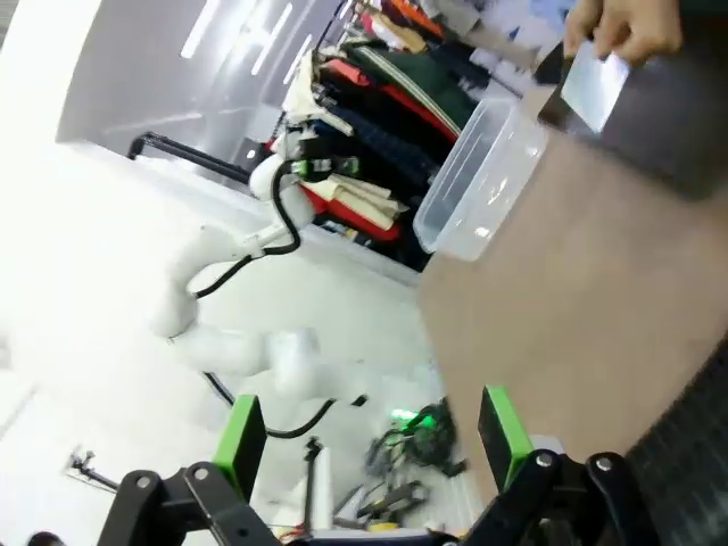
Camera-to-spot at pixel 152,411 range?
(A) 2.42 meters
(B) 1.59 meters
(A)
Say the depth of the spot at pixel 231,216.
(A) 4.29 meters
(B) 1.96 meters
(B)
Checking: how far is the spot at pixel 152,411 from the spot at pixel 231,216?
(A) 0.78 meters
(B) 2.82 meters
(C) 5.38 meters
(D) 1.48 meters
(D)
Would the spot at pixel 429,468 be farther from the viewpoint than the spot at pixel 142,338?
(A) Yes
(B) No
(B)
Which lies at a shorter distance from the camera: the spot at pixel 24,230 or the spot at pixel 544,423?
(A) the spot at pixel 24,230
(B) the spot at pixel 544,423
(B)
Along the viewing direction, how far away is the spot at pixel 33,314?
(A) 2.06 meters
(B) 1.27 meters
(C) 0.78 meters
(A)
